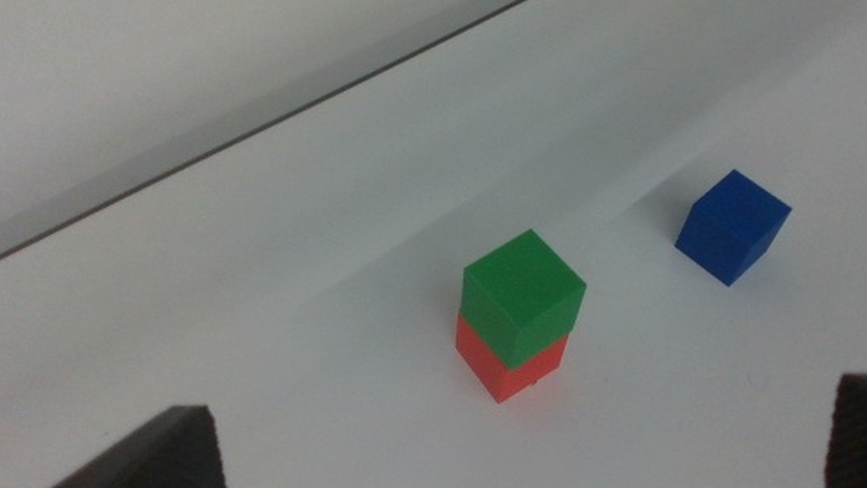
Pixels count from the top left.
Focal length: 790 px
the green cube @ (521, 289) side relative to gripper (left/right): right
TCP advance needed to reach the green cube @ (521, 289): 12in
